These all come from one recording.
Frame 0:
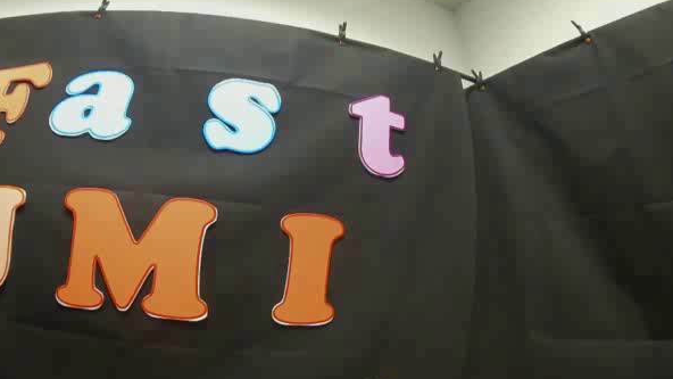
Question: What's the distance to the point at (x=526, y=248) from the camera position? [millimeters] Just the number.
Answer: 956

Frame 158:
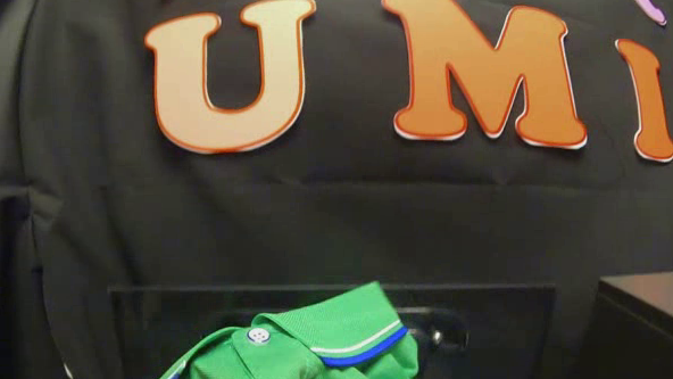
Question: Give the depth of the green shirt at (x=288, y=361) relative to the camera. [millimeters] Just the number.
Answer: 128

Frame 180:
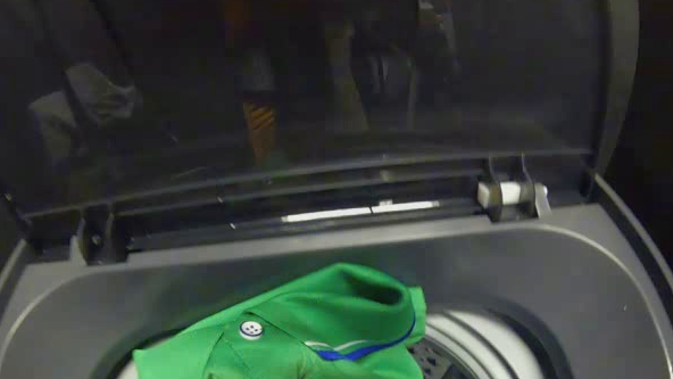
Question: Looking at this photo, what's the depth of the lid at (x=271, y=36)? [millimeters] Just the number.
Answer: 154

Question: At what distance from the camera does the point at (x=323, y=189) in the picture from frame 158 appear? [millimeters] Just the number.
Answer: 603

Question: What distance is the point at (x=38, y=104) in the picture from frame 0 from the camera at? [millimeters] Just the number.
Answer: 775

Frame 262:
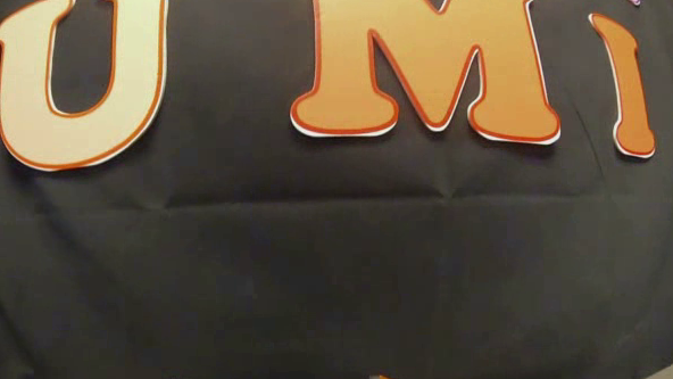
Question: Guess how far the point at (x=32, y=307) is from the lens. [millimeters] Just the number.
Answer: 361

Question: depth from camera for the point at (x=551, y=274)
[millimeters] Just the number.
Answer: 434

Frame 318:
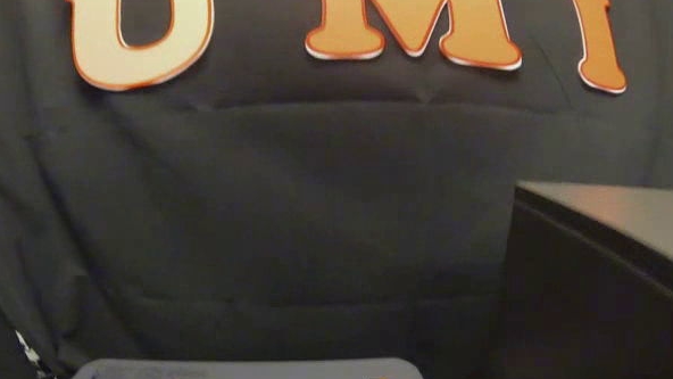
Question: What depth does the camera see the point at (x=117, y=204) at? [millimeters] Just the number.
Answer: 574

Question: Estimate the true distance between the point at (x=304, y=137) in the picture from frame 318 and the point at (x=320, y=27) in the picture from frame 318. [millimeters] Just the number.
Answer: 205

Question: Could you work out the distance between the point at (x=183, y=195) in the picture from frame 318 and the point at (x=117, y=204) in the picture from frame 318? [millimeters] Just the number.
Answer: 139

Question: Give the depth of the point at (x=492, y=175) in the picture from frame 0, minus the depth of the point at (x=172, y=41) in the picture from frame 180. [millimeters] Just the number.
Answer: 1010

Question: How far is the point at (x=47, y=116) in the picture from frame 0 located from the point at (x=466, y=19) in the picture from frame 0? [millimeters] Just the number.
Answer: 2266

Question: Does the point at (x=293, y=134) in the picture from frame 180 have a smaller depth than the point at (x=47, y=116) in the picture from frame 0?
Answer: Yes

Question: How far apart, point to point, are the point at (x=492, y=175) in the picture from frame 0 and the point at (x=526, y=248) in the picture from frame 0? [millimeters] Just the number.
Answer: 316

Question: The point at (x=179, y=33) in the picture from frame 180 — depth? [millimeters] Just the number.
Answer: 145

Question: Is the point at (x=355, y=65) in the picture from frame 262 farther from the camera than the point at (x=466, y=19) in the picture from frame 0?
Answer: No

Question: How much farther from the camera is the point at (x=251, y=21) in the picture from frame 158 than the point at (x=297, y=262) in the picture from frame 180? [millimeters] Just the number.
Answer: 442

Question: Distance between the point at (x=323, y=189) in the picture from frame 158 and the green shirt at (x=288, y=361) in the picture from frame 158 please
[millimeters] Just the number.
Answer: 481

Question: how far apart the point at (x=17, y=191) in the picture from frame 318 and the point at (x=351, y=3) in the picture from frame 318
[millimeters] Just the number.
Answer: 755

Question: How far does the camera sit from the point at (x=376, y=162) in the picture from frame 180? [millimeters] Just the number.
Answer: 192

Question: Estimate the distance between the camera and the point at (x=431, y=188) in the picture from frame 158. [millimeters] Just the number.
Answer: 590

